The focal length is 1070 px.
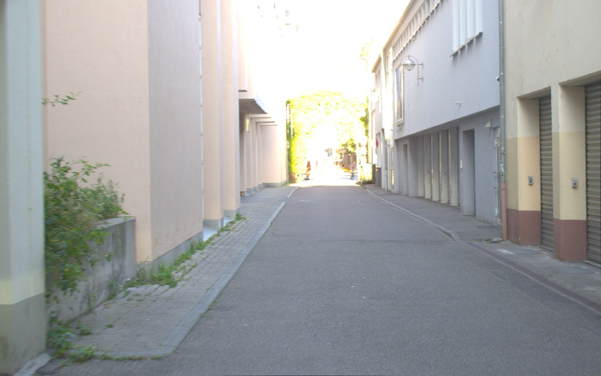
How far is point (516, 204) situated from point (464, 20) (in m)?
9.60

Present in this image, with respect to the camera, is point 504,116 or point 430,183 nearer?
point 504,116

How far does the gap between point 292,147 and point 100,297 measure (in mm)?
60428

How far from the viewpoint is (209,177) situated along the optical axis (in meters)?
18.9

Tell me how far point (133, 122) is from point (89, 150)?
25.6 inches

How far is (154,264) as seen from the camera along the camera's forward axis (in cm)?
1318

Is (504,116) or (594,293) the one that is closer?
(594,293)

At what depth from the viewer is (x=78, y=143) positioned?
13169 millimetres

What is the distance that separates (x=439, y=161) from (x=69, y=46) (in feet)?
104

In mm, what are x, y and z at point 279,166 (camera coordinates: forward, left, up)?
(65566, 1188, 1049)

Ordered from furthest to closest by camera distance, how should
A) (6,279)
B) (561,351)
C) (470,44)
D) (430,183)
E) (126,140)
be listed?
(430,183) → (470,44) → (126,140) → (561,351) → (6,279)

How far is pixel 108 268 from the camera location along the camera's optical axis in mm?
11043

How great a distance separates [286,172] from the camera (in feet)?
215

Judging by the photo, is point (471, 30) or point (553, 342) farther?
point (471, 30)

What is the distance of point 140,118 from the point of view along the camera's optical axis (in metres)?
13.1

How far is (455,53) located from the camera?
104 feet

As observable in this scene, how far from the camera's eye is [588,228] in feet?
56.6

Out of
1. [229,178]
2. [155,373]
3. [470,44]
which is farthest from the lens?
[470,44]

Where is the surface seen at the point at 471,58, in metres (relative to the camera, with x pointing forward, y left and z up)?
(28.29, -4.57, 3.29)

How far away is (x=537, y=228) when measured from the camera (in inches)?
814

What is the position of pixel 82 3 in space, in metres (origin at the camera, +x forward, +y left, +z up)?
(12.99, 2.62, 2.17)

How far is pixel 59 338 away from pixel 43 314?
370mm

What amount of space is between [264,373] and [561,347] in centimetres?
291
